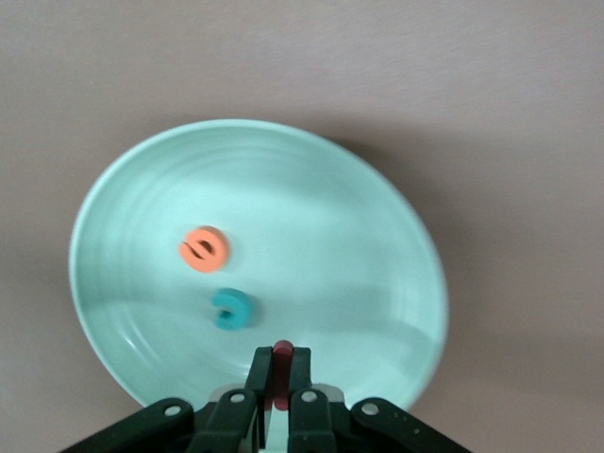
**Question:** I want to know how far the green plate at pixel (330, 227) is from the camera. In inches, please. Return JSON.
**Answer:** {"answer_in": 7.4}

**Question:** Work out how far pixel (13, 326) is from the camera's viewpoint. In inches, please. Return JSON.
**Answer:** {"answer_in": 9.9}

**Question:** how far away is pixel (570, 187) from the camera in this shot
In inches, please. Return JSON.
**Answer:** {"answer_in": 6.8}

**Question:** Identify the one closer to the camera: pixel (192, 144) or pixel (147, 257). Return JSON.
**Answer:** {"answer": "pixel (192, 144)"}

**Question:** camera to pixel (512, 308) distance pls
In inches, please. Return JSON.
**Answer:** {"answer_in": 7.7}

